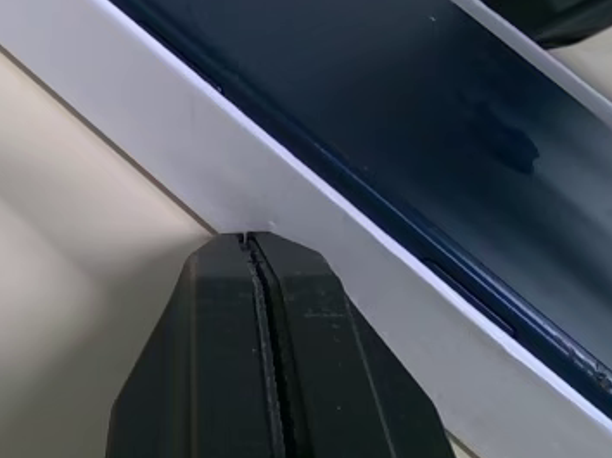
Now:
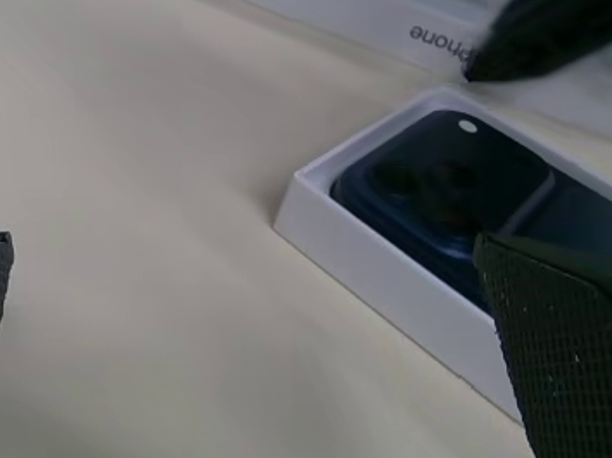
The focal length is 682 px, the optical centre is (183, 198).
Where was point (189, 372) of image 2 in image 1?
out of view
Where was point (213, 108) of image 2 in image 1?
out of view
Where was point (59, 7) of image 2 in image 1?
out of view
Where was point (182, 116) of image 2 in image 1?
out of view
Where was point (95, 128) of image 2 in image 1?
out of view
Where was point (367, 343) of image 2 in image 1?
out of view
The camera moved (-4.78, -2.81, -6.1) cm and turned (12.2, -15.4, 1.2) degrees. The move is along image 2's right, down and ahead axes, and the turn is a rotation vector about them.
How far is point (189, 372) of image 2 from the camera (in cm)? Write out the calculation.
Same point in image 1: out of view, so can't triangulate
Depth ≈ 14.8 cm
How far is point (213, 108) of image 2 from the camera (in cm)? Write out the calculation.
Same point in image 1: out of view, so can't triangulate
Depth ≈ 22.7 cm
